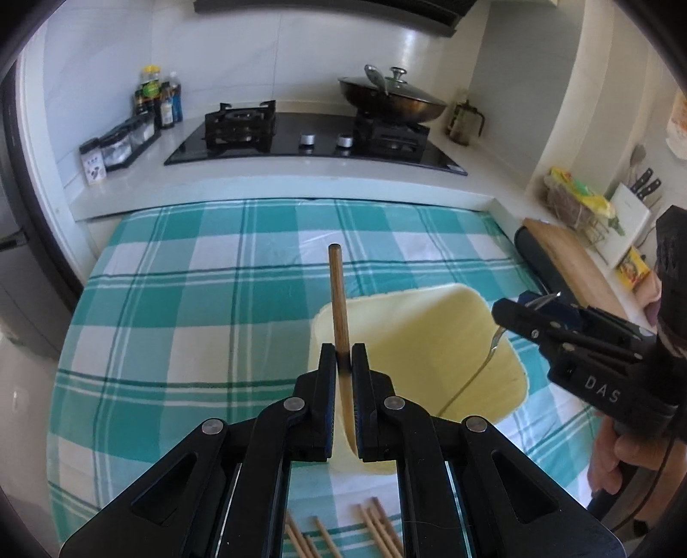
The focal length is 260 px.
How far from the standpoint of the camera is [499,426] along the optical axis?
0.26 metres

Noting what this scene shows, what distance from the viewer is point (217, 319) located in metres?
0.31

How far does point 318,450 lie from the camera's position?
2.46 inches

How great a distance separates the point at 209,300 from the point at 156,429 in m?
0.18

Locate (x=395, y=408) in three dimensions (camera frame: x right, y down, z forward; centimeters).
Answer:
(1.6, 3.8, 7.3)

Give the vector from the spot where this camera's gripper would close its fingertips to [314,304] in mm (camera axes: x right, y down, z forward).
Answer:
(-35, -8, 214)

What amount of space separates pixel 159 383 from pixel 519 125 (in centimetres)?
109.7

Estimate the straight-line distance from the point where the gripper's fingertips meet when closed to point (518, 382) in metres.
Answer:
0.16

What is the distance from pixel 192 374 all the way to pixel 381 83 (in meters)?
0.59

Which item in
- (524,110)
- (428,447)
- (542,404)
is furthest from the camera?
(524,110)

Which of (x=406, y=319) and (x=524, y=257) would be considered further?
(x=524, y=257)

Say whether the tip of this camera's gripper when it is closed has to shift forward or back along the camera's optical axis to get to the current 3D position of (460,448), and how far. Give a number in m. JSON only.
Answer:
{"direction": "back", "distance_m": 0.072}

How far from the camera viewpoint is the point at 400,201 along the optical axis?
54.5 cm

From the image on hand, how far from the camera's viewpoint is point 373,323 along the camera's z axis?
0.22m

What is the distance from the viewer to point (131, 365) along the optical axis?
0.24 m

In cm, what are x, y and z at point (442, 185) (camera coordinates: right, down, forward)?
(22.6, -22.2, 53.6)

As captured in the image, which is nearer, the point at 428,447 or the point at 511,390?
the point at 428,447

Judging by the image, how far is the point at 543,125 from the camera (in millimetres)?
520

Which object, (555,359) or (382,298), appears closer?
(555,359)

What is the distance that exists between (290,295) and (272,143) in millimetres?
415

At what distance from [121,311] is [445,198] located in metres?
0.66

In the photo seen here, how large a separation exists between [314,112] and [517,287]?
87.4 cm

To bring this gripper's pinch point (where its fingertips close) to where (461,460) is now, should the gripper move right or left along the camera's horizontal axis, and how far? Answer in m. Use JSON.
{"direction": "right", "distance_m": 0.033}

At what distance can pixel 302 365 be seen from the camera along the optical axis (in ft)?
0.94

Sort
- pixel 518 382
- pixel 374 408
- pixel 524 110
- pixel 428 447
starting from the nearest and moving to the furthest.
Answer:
pixel 428 447 < pixel 374 408 < pixel 518 382 < pixel 524 110

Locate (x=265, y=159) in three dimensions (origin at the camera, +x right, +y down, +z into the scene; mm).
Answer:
(-158, -258, 493)

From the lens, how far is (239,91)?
0.71 meters
